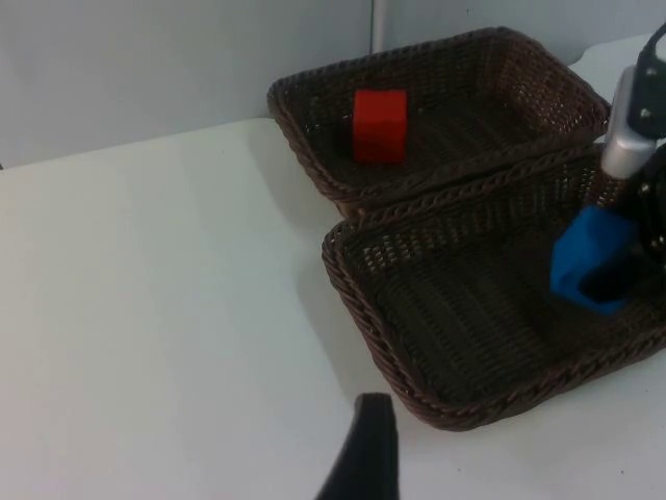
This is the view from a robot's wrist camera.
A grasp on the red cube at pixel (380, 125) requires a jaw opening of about 5.0 cm.
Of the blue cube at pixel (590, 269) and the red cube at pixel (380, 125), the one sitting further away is the red cube.
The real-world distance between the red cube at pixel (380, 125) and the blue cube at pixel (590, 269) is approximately 23.4 cm.
